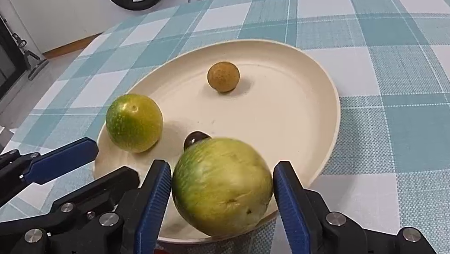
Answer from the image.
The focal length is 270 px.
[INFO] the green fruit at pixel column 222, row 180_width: 44 mm
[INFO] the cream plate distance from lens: 210 mm
